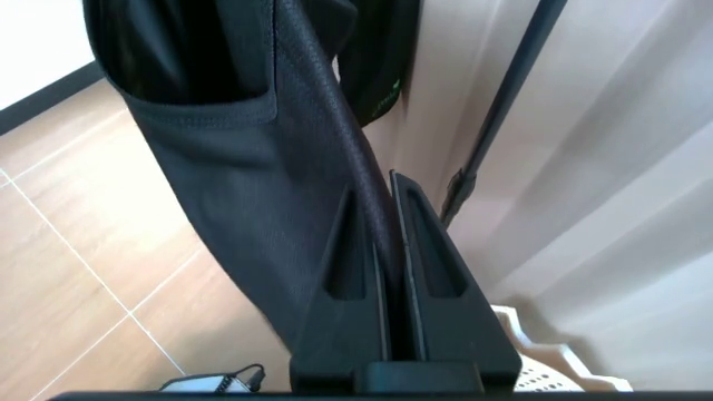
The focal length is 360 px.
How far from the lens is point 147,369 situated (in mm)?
1107

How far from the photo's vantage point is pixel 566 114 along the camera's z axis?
601mm

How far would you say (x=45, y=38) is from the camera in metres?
1.48

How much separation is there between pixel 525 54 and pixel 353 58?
366 millimetres

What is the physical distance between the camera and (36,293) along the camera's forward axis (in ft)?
3.94

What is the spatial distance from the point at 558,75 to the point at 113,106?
182.9cm

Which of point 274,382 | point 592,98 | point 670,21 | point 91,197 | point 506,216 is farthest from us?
point 91,197

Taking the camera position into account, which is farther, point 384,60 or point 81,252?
point 81,252

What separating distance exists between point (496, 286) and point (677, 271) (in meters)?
0.48

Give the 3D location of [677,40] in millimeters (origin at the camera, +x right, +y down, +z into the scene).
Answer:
(406, -204, 444)

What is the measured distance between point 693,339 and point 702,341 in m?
0.01

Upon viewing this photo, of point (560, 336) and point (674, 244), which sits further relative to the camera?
point (560, 336)

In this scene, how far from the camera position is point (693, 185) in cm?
53.8

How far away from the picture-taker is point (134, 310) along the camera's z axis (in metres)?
1.19

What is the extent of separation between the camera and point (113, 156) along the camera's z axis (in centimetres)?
150.2

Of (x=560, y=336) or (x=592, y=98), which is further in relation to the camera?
(x=560, y=336)

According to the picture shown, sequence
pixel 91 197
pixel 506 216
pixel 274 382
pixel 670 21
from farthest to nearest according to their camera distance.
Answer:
pixel 91 197 → pixel 274 382 → pixel 506 216 → pixel 670 21

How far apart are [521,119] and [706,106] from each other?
24.3cm

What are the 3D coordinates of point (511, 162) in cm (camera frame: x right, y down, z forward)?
(32.4, -8.3, 73.6)

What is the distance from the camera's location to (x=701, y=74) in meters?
0.45

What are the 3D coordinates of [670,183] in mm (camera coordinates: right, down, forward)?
(494, -30, 553)

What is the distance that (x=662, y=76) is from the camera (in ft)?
1.57

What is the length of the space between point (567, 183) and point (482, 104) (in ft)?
0.73
